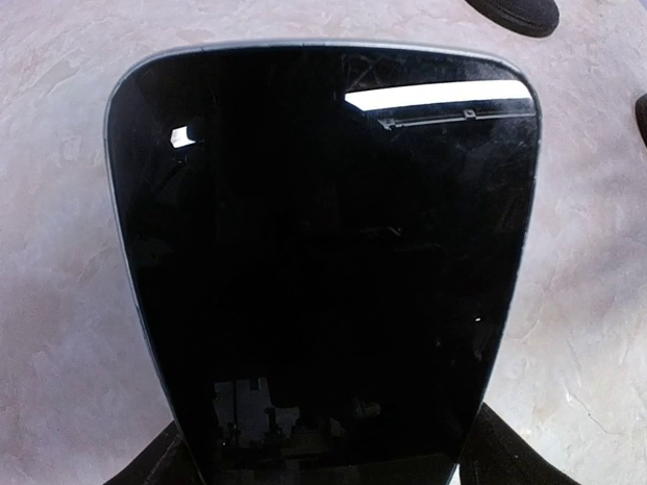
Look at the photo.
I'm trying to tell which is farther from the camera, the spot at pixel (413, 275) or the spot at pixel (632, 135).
spot at pixel (632, 135)

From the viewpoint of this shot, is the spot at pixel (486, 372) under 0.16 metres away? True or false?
True

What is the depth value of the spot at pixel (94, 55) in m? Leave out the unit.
0.211

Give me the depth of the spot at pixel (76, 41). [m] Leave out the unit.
0.215

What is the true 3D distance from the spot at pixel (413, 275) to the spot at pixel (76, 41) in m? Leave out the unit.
0.308

